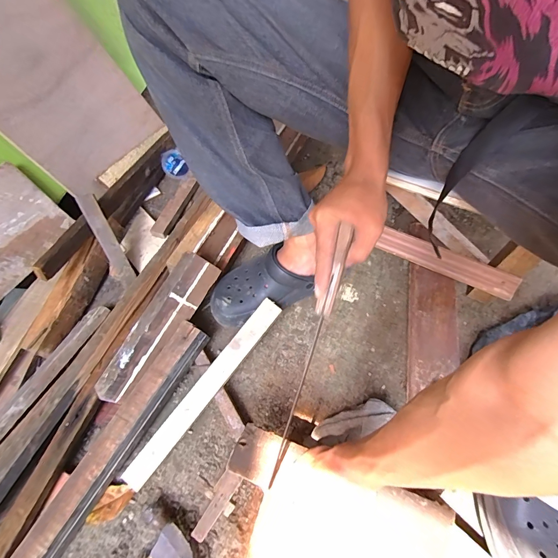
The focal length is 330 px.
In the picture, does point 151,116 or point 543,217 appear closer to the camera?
point 543,217

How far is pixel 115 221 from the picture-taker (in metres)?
0.694

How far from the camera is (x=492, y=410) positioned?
0.191 metres

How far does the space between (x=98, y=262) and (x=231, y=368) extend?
0.360 metres

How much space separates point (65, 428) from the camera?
1.696 ft

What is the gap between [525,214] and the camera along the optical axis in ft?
0.956

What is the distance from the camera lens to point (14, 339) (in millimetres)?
594

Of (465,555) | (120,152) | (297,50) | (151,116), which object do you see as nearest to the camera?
(297,50)

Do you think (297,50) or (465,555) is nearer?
(297,50)

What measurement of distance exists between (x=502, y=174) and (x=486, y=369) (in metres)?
0.203

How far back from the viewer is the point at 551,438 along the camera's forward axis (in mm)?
164

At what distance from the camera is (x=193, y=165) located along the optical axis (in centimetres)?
49.4

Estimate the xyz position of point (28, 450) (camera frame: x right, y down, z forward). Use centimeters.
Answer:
(-38.1, 26.2, 50.0)

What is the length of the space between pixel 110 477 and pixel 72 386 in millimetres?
155

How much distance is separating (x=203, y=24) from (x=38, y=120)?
0.458 metres

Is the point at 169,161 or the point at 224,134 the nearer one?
the point at 224,134

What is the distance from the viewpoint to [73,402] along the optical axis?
0.536 meters

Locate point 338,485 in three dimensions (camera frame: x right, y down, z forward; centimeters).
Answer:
(9.2, 31.8, 50.4)

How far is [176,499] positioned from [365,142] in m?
0.575

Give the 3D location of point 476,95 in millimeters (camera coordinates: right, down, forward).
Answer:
(192, -178, 319)

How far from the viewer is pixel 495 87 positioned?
240 millimetres

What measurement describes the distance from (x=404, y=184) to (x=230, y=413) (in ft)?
1.490

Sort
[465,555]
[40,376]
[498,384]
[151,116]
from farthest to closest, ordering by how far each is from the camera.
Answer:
1. [151,116]
2. [40,376]
3. [465,555]
4. [498,384]
